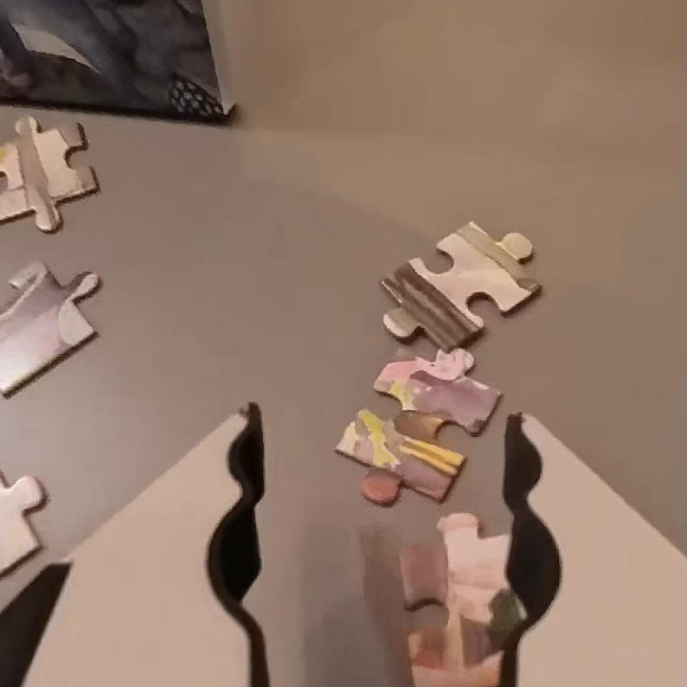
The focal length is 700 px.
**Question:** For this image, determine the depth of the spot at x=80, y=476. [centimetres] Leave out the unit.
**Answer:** 18.6

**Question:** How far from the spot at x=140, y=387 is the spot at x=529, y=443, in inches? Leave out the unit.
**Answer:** 4.7

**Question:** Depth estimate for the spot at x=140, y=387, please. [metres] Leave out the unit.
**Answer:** 0.199

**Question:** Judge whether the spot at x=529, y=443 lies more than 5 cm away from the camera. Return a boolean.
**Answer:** true

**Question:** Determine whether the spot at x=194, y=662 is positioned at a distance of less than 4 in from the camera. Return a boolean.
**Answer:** true

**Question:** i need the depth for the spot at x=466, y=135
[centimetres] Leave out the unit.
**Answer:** 23.3

